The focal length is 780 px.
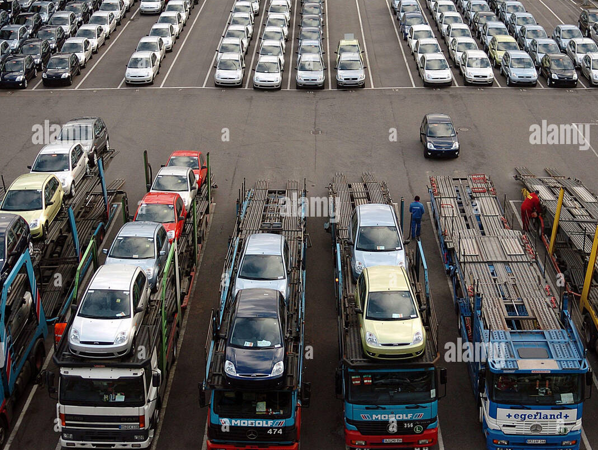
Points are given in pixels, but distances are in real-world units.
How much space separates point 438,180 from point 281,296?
10822 mm

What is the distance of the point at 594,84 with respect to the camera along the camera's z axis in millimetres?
37106

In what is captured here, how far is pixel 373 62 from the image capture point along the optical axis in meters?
41.5

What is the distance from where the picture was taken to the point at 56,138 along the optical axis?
105ft

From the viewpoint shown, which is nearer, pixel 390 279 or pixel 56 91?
pixel 390 279

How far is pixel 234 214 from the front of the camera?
26.0 metres

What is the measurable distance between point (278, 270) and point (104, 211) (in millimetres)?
8324

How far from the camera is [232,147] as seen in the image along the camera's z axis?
31189mm

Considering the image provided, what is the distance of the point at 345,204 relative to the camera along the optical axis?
23.7m

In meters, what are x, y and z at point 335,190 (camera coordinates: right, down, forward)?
(1.19, -1.10, 24.94)

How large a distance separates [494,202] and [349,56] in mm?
16918

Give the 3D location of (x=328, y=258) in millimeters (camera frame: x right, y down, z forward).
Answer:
(884, 992, 23120)

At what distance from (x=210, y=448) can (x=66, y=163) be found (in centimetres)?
1388

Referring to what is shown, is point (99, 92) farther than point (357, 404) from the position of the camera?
Yes

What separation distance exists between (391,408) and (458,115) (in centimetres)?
2173

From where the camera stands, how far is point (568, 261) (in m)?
21.3

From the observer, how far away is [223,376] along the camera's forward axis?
48.3ft

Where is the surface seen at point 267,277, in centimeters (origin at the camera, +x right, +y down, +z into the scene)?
(-75, 125, 1839)

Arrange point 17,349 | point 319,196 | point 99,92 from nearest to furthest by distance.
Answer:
1. point 17,349
2. point 319,196
3. point 99,92

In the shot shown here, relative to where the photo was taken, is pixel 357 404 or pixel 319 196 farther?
pixel 319 196

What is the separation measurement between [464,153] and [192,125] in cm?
1154

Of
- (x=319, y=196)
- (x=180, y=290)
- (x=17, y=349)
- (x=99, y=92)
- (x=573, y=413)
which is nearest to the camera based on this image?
(x=573, y=413)

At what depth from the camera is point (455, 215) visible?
23.0m
